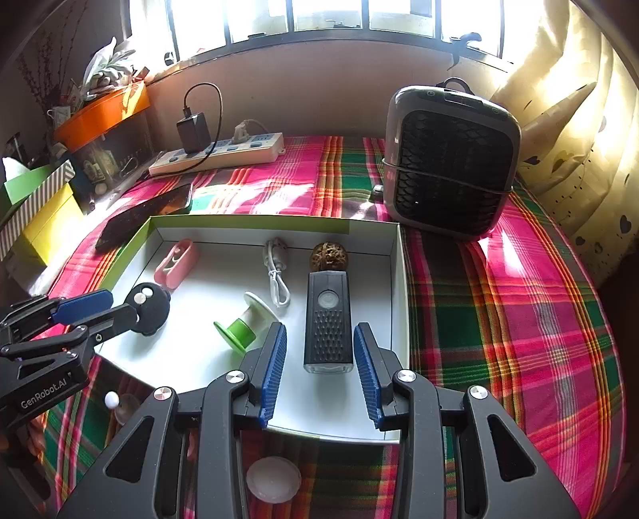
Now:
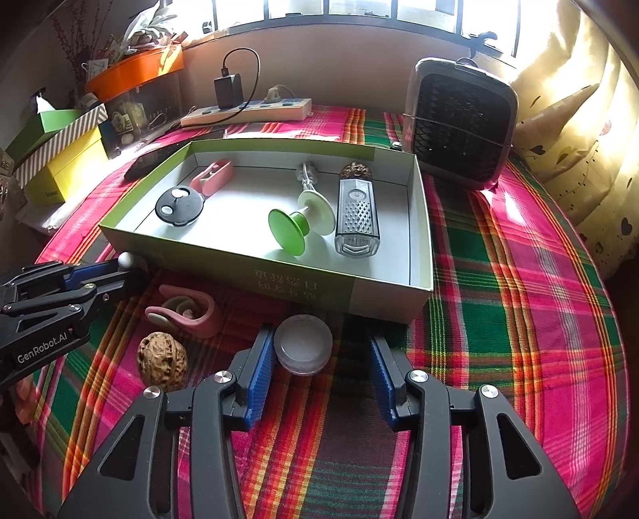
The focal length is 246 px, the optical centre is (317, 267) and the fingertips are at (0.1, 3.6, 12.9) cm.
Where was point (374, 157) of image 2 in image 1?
[350, 230]
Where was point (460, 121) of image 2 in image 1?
[451, 168]
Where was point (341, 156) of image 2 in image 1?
[312, 231]
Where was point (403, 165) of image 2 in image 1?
[385, 236]
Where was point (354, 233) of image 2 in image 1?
[323, 362]
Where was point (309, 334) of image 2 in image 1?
[278, 476]
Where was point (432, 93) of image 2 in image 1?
[416, 136]
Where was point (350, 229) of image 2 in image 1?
[319, 356]
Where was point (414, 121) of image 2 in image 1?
[396, 173]
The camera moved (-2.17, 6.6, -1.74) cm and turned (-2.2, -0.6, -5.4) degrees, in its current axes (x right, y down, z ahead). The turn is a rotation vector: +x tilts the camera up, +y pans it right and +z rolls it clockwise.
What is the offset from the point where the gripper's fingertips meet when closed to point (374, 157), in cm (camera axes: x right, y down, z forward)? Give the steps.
Same point in image 1: (350, 230)
Lens distortion: too large to triangulate
Depth by eye ≈ 20.2 cm
Right of the camera ≈ 5.1 cm
Down from the camera ≈ -9.9 cm
From the fingertips = (right, down, depth) - fingertips = (5.1, -9.9, 20.2) - (0.1, 3.6, 12.9) = (5.0, -13.5, 7.3) cm
Between the fingers? no
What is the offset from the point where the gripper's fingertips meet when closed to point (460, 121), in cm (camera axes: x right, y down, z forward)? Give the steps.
Same point in image 1: (451, 168)
Lens distortion: too large to triangulate
Depth by eye ≈ 17.4 cm
Right of the camera ≈ 13.5 cm
Down from the camera ≈ -13.8 cm
From the fingertips = (right, down, depth) - fingertips = (13.5, -13.8, 17.4) - (0.1, 3.6, 12.9) = (13.4, -17.4, 4.5) cm
Between the fingers? no
